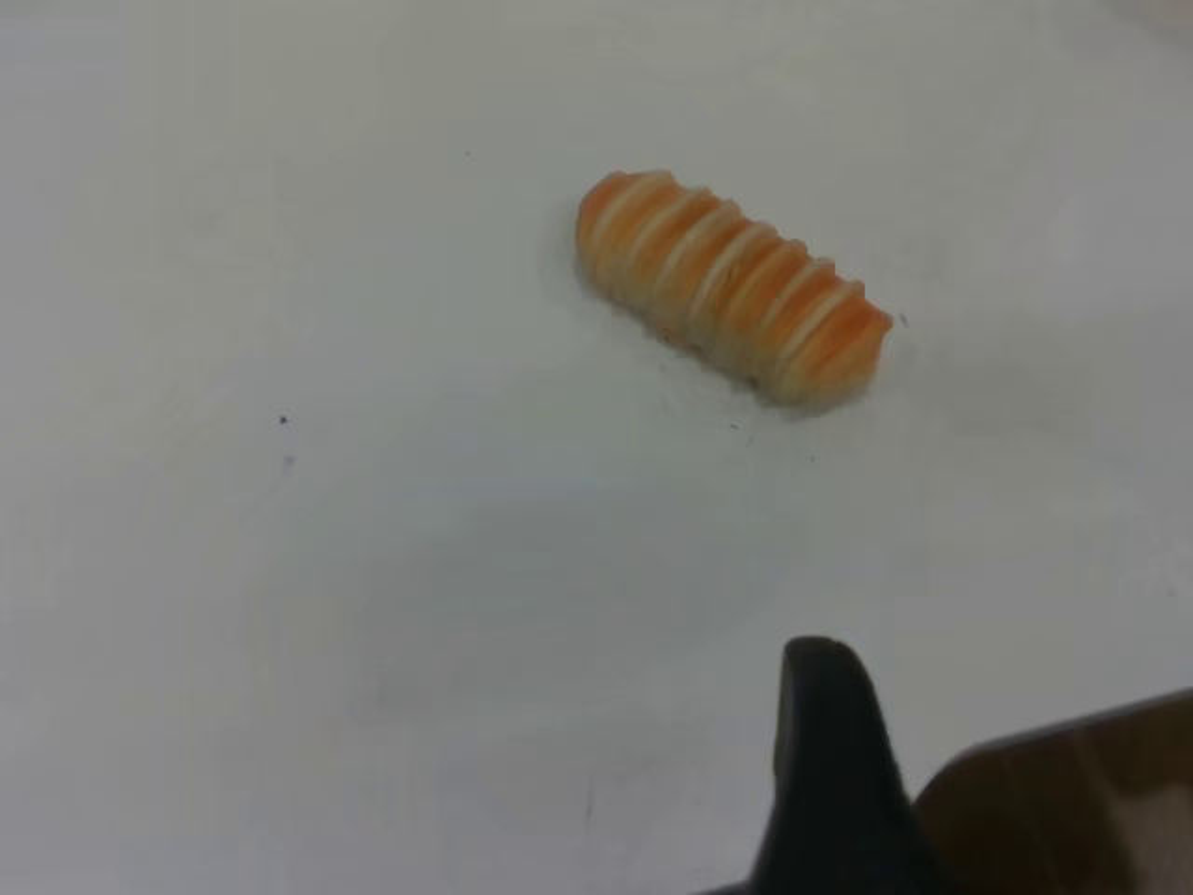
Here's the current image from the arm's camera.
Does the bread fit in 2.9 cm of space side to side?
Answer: no
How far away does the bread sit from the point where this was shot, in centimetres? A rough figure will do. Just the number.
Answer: 47
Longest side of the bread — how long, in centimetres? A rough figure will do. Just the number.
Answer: 15
